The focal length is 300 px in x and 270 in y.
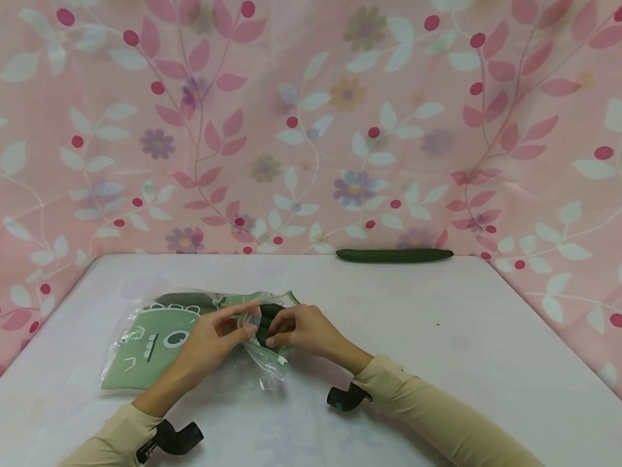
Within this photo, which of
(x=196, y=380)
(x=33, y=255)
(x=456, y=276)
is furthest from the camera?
(x=456, y=276)

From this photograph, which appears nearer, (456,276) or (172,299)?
(172,299)

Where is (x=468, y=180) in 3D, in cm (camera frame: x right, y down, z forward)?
(35.8, -13.5, 73.9)

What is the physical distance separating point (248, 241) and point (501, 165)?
59.9cm

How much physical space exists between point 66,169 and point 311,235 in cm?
53.9

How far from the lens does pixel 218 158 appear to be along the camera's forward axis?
61.1 cm

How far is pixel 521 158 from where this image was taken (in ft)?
2.205

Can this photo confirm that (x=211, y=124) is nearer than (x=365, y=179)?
Yes

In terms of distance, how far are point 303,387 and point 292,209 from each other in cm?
41.4

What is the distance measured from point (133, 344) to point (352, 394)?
36.1 centimetres

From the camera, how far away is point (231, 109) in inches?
21.65

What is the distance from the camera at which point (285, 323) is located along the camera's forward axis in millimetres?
528

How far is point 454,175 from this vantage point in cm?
72.7

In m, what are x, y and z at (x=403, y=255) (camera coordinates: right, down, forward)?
(0.240, 0.064, 0.823)

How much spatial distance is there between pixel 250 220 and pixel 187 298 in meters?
0.258

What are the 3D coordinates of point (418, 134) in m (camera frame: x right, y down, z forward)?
(0.220, -0.227, 0.658)

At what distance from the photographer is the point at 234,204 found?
2.305ft

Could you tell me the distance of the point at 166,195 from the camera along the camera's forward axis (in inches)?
25.83

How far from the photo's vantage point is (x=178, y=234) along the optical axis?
2.383 ft

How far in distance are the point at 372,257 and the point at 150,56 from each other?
671 millimetres

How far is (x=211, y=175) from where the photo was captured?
2.095 feet

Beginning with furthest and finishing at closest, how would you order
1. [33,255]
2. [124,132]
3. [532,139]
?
[532,139] > [124,132] > [33,255]

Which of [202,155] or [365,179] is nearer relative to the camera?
[202,155]
